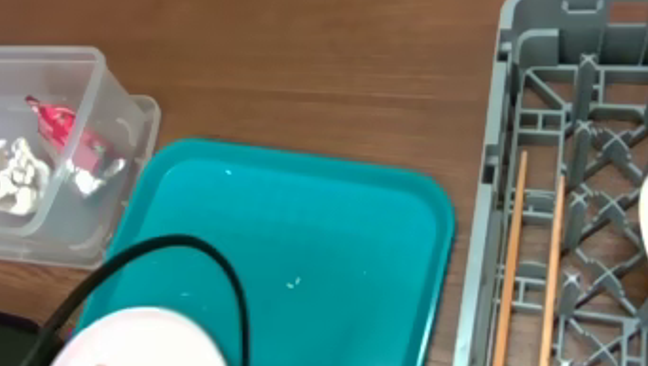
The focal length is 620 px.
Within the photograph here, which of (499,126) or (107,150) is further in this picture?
(107,150)

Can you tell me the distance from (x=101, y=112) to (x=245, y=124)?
13.5cm

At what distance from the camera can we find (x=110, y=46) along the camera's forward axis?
28.05 inches

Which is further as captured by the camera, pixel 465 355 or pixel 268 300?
pixel 268 300

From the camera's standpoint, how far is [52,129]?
0.611m

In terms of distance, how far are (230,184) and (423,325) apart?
22.4 cm

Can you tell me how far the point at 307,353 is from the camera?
1.581 feet

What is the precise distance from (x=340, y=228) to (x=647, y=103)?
0.260 metres

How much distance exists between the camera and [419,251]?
1.623 ft

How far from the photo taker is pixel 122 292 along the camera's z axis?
0.555 m

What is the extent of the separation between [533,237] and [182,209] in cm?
31.1

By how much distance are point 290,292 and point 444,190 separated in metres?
0.153

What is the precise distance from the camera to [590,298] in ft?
1.431

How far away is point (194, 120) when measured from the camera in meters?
0.626

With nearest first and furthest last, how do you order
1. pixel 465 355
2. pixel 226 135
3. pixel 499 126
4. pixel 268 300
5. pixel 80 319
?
1. pixel 465 355
2. pixel 499 126
3. pixel 268 300
4. pixel 80 319
5. pixel 226 135

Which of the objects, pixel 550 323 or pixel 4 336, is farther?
pixel 4 336

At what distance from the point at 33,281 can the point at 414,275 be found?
1.227ft

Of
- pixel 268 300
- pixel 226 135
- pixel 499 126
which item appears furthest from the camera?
pixel 226 135

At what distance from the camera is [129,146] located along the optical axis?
23.53 inches

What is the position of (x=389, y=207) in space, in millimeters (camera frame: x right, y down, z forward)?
(54, 21, 518)

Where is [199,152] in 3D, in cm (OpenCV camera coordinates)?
(-12.0, -2.9, 59.1)

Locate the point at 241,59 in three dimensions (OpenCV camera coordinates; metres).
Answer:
(-0.086, -0.127, 0.644)

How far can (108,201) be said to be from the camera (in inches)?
22.51
